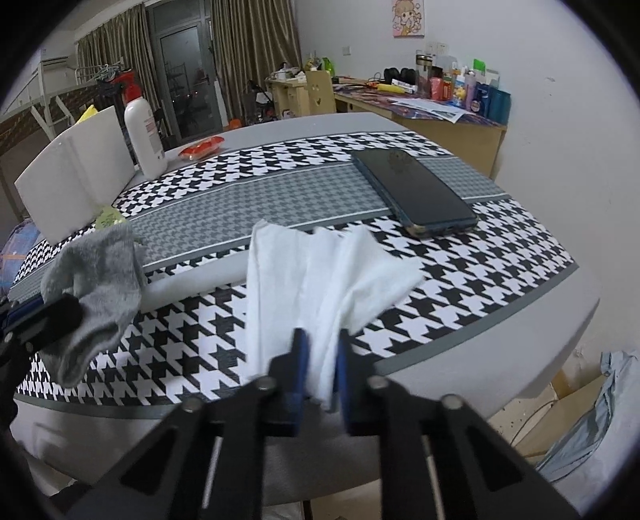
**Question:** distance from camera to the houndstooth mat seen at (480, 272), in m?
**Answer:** approximately 0.159 m

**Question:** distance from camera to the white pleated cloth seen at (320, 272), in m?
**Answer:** approximately 0.148 m

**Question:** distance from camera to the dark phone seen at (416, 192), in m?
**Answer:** approximately 0.207 m

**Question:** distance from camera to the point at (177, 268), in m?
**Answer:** approximately 0.177 m

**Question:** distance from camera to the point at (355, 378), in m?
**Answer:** approximately 0.085 m

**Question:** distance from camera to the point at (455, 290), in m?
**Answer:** approximately 0.149 m

